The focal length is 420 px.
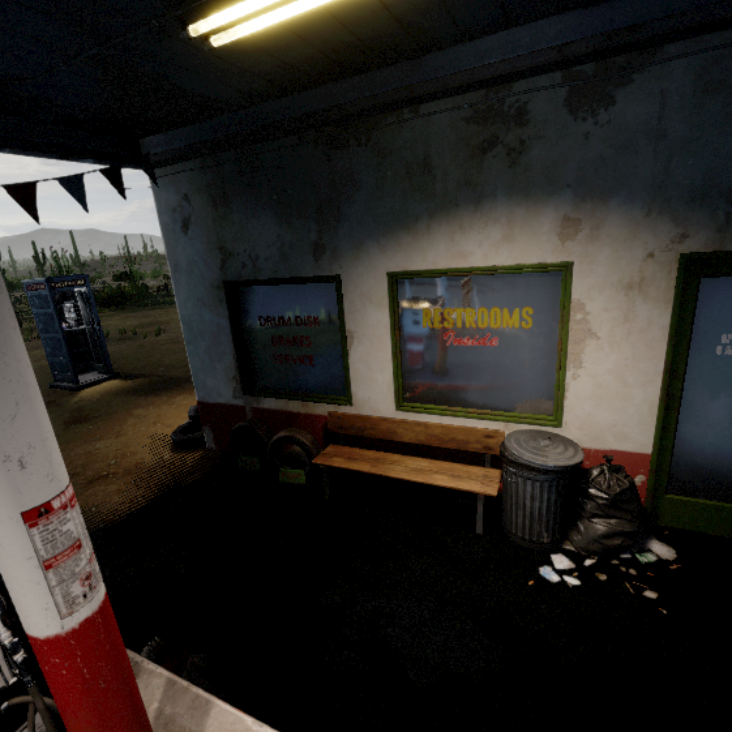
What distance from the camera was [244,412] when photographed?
5.96 metres

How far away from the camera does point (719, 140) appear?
3.15m

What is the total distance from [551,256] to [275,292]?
3.10 m

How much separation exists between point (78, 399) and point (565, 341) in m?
9.98

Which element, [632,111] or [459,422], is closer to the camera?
[632,111]

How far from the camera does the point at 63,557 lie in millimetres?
1458

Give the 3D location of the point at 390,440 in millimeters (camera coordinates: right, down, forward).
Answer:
(277, 863, 4834)

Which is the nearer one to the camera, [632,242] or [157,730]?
[157,730]

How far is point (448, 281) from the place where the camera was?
4.28 metres

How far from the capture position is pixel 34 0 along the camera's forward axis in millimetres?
2296

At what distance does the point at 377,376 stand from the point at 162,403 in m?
5.80

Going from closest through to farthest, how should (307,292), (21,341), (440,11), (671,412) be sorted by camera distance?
(21,341) < (440,11) < (671,412) < (307,292)

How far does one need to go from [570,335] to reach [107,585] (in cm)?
491

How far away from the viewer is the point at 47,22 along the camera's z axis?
8.24 feet

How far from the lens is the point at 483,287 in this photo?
13.6ft

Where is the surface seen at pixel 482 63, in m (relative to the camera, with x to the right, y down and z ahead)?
(0.92, -2.41, 3.43)

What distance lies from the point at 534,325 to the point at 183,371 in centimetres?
956

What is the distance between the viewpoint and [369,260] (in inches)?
177

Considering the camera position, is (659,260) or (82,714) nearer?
(82,714)

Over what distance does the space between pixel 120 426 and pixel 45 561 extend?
7.11 metres

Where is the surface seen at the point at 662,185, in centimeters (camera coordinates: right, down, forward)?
(227, -138, 335)

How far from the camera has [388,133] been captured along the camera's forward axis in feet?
13.3

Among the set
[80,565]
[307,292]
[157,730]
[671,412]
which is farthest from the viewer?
[307,292]
